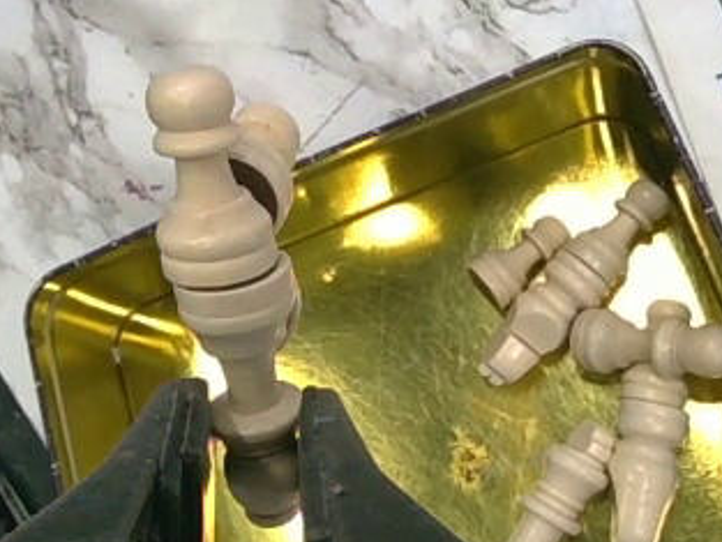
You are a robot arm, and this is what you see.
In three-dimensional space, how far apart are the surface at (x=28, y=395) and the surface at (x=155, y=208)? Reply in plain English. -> roughly 74 mm
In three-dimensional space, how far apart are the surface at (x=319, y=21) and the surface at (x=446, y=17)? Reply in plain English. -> roughly 41 mm
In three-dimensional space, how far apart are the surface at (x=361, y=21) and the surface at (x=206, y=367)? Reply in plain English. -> roughly 118 mm
